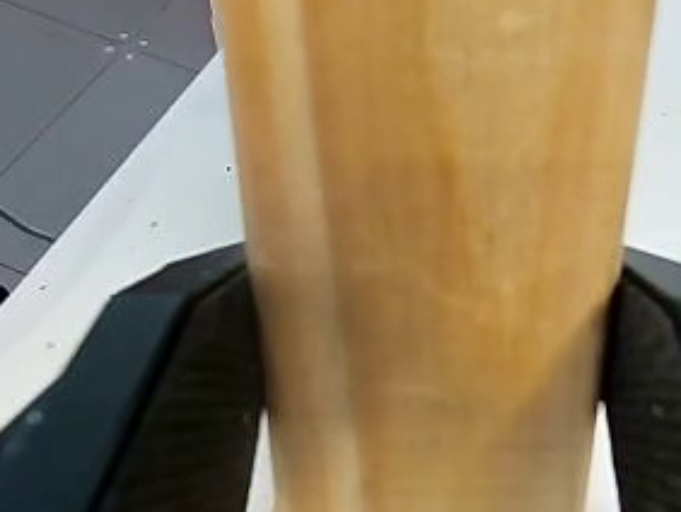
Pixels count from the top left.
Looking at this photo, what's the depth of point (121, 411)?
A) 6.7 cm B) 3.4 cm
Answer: A)
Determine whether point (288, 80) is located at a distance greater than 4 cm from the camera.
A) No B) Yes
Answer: B)
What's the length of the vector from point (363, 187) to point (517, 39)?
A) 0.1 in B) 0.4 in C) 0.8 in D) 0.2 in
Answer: C)
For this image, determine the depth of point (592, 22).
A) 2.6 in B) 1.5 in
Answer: A)
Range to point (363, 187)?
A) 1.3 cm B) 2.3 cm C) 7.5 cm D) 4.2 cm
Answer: C)
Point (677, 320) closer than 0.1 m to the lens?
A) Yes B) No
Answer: A)
